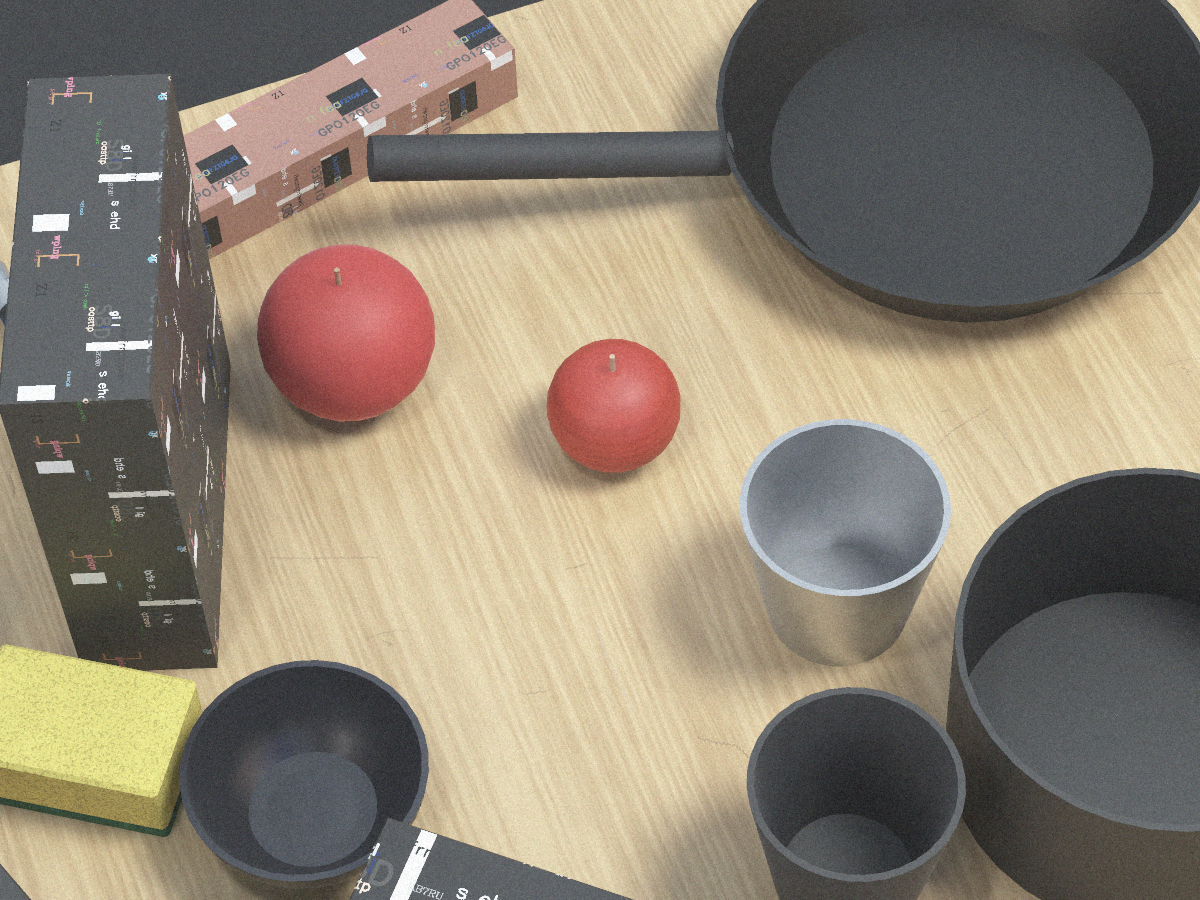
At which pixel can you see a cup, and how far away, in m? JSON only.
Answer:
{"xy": [843, 535], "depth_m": 1.386}

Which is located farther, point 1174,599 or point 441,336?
point 441,336

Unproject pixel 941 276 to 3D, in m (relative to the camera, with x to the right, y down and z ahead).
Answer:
(0.162, -0.082, 1.475)

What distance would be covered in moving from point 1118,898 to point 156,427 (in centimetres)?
43.2

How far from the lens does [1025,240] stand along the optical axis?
1486 mm

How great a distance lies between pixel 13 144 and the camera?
7.635 ft

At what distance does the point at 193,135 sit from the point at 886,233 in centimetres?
33.5

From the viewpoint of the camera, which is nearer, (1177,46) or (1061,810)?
(1061,810)

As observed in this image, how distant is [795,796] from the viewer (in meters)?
1.294

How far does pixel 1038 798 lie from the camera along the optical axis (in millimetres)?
1230

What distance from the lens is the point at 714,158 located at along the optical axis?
1.471m

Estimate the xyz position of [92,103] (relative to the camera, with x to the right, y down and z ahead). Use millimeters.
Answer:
(-209, -143, 1279)

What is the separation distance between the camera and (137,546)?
4.211ft

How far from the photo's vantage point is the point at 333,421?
144.1cm

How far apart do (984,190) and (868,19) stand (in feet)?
0.387

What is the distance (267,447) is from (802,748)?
0.310 meters

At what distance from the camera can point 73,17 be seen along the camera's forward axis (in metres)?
2.397

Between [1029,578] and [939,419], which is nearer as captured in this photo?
[1029,578]
